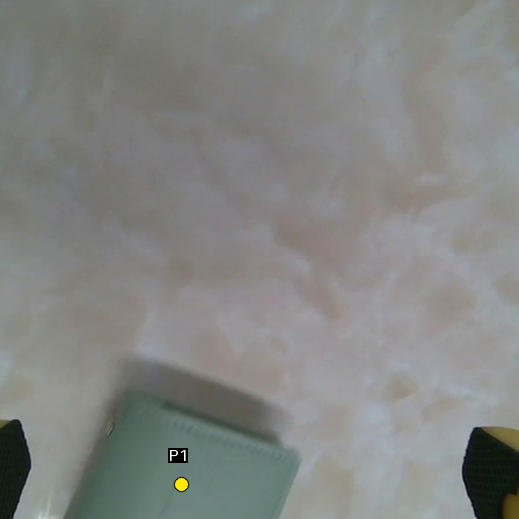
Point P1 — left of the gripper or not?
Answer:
Yes
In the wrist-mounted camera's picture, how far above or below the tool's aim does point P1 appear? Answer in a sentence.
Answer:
Seen from the wrist camera, point P1 sits off the gripper axis vertically, at 7.0 cm down.
